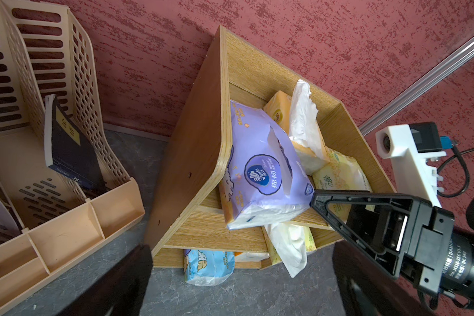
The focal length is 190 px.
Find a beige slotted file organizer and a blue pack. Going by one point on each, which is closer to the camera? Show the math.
Beige slotted file organizer: at (31, 43), depth ≈ 34.2 cm
Blue pack: at (208, 265), depth ≈ 42.1 cm
Depths: 34.2 < 42.1
Closer: beige slotted file organizer
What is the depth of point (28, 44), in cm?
34.1
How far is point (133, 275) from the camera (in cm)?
8.0
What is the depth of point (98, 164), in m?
0.47
